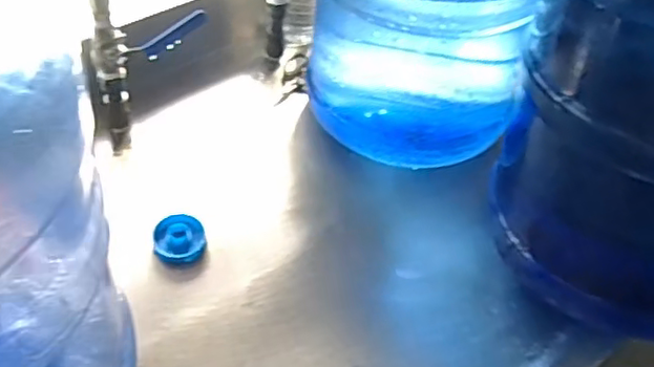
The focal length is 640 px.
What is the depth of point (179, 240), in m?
0.660
